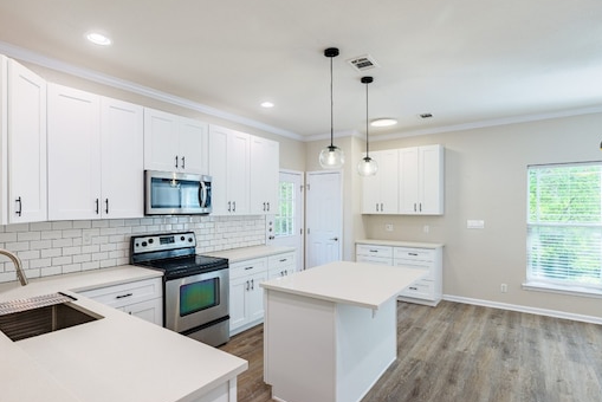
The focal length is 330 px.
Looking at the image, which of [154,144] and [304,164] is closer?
[154,144]

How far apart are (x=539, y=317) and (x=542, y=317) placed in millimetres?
31

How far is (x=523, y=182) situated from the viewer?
461cm

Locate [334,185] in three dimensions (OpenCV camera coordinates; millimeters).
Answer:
(545, -256, 5615)

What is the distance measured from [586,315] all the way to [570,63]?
3.15 metres

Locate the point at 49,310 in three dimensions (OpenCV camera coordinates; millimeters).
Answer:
(-1453, 632, 1852)

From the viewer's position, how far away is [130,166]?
2.99 meters

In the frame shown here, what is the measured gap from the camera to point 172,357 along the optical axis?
3.93ft

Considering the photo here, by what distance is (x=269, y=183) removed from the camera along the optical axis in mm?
4506

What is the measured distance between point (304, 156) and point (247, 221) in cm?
188

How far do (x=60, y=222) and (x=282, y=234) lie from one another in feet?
10.3

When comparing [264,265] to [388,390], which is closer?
[388,390]

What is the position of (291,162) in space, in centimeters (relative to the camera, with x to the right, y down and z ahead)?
(-17, -63, 562)

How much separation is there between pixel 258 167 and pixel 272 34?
2072 millimetres

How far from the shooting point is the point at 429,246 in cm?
489

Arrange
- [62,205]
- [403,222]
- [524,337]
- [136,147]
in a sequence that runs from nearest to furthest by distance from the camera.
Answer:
1. [62,205]
2. [136,147]
3. [524,337]
4. [403,222]

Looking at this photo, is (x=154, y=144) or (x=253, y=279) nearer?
(x=154, y=144)

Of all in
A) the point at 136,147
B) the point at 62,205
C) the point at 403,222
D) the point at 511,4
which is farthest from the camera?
the point at 403,222

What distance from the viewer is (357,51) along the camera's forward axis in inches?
106

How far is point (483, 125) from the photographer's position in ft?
16.1

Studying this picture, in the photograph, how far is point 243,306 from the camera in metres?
3.70

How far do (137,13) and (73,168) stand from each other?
129cm

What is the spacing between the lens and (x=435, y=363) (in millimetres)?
3082
